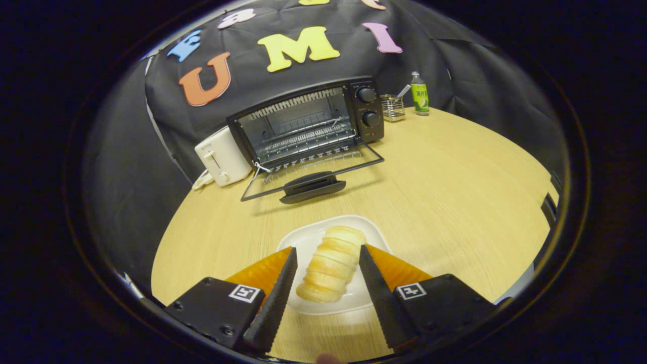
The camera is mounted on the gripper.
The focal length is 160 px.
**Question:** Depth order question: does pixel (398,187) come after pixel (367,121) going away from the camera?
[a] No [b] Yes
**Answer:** [a]

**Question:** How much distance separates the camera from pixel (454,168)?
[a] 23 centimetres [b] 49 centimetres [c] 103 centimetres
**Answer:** [a]

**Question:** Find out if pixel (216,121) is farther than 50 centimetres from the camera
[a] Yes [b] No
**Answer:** [a]

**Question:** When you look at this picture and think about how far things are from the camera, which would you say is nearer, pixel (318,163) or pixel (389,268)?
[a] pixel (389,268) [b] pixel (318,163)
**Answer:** [a]

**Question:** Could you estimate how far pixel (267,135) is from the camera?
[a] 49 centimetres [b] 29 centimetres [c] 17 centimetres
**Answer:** [a]

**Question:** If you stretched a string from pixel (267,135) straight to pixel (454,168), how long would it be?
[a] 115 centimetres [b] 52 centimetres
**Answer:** [b]

